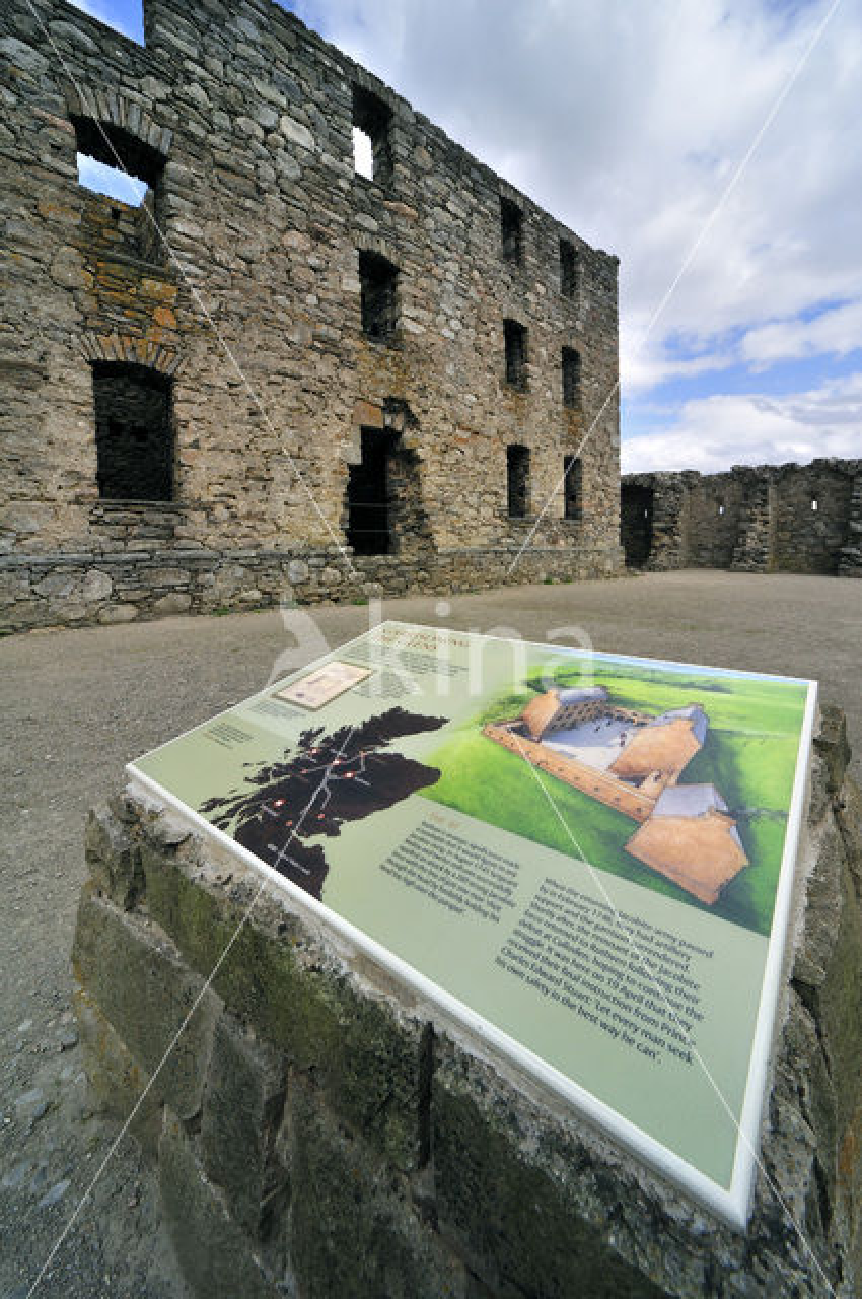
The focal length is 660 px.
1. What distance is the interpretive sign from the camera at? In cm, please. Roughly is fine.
72 centimeters
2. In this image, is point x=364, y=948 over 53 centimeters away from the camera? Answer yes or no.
yes
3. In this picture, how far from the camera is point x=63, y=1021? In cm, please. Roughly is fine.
102 centimeters
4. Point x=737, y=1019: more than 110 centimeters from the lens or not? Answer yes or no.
no
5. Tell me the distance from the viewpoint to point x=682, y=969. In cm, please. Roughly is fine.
60 centimeters
